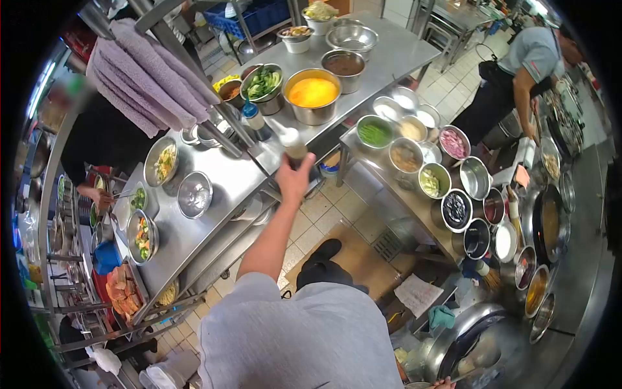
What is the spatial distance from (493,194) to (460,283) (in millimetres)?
440

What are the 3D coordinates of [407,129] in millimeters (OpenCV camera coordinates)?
(367, -308, 707)

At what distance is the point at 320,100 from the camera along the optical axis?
0.603 metres

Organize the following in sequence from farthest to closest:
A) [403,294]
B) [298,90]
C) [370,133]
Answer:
[403,294] > [370,133] > [298,90]

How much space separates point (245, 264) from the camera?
0.400 metres

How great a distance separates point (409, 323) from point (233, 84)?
1.256 m

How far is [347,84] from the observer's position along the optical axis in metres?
0.668

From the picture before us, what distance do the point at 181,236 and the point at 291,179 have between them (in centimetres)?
54.2

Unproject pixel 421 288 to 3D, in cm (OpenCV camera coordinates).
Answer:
(49.8, 39.9, 79.9)

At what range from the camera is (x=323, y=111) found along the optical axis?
2.156ft

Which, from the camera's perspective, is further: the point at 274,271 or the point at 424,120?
the point at 424,120

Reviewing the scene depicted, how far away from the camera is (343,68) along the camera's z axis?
0.644 metres

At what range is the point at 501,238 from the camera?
53.7 cm

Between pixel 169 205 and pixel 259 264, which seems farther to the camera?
pixel 169 205

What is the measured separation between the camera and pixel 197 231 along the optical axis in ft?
2.144

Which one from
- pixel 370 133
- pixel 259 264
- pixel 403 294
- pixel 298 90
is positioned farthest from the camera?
pixel 403 294

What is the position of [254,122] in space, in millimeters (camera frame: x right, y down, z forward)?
(-205, -270, 585)

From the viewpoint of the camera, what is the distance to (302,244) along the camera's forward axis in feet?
4.823

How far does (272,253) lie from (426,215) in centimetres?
60.3

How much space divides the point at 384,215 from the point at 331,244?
0.439m

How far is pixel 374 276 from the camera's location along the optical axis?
54.66 inches

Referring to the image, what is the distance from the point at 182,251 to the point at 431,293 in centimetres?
105.7
